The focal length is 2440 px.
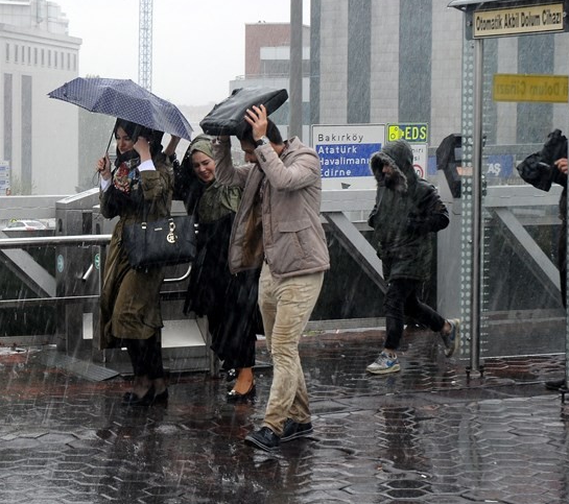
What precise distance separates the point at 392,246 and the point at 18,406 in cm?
342

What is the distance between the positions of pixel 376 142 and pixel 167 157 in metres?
13.9

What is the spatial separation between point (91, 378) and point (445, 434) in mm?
3818

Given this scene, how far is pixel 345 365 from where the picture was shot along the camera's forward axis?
59.5 feet

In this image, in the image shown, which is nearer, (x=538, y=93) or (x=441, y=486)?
(x=441, y=486)

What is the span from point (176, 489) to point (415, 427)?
2995 millimetres

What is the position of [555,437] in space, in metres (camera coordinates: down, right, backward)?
(1.02, 1.49, -13.42)

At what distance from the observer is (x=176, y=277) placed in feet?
54.7

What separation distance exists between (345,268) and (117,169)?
6808 mm

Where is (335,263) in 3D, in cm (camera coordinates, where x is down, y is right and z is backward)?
(10, 44, -2110)

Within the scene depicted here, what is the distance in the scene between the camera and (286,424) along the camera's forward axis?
43.3 feet

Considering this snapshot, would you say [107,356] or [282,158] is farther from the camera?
[107,356]

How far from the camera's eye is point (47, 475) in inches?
463

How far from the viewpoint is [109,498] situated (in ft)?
36.0

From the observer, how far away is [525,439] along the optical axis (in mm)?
13353

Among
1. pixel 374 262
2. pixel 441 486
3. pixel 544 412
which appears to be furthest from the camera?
pixel 374 262

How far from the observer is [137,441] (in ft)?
43.0

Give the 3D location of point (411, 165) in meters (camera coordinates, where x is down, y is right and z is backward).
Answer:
(-0.60, 0.88, -16.98)

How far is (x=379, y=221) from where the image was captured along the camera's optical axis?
17.3 metres

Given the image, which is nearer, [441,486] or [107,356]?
[441,486]

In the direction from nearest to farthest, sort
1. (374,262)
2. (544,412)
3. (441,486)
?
1. (441,486)
2. (544,412)
3. (374,262)

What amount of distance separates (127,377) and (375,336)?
4.43 metres

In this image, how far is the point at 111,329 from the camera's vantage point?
14797 mm
